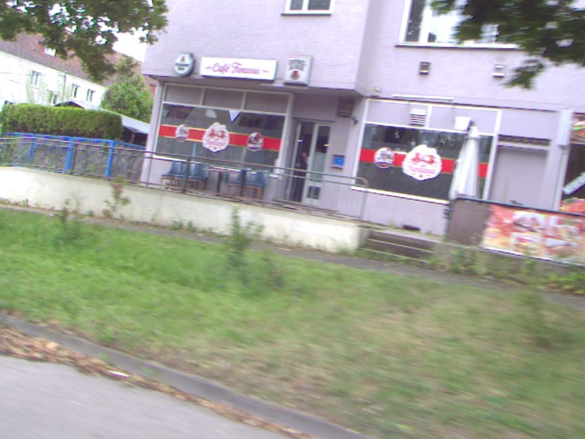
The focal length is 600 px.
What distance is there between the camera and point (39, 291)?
6.39m

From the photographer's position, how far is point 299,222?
40.5 feet

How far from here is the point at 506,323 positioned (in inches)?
221

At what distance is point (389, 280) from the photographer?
7.61 meters

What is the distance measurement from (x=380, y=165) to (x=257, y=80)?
4.07 metres

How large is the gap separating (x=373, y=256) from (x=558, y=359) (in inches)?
248

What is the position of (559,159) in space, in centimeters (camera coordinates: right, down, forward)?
(599, -129, 1325)

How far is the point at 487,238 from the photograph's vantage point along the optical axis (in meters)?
10.7

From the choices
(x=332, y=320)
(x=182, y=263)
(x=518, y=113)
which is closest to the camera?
(x=332, y=320)

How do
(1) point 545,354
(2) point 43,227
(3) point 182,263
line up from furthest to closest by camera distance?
(2) point 43,227
(3) point 182,263
(1) point 545,354

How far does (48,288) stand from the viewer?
663 cm

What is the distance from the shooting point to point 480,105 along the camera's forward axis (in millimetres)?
14193

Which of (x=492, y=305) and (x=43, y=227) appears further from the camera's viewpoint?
(x=43, y=227)

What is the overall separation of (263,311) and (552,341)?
2769mm

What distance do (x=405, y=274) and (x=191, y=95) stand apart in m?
11.4

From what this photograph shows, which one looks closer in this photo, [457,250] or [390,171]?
[457,250]

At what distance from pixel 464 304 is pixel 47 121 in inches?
737

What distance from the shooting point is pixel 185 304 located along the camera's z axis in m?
6.26

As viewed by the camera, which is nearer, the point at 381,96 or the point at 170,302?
the point at 170,302

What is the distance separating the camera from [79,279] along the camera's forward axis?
23.0ft

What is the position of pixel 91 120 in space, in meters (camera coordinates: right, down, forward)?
(-6.84, -3.25, 20.36)

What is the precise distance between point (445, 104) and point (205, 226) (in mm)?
6512

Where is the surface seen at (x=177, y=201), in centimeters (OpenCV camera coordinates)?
(-268, -40, 1402)
